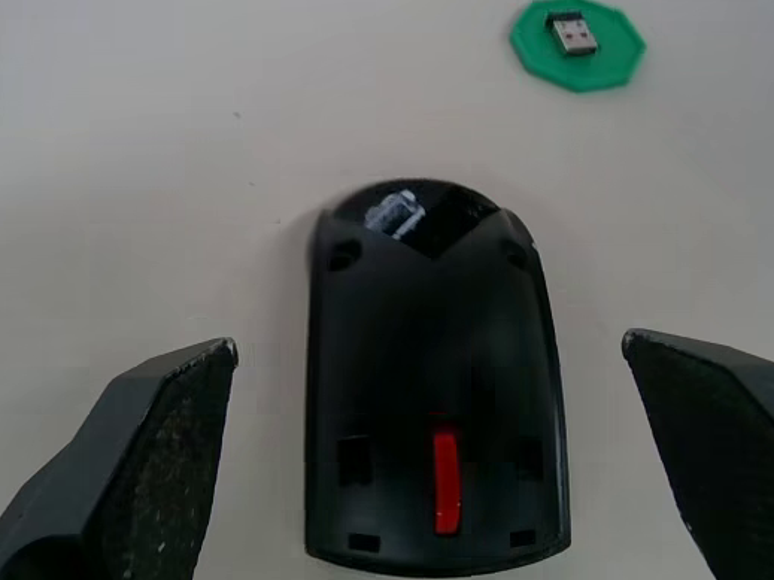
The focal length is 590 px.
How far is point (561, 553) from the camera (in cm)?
12.8
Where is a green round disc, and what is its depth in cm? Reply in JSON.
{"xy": [609, 67], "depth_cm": 20.6}
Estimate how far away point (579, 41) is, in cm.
20.7
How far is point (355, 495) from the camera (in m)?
0.125
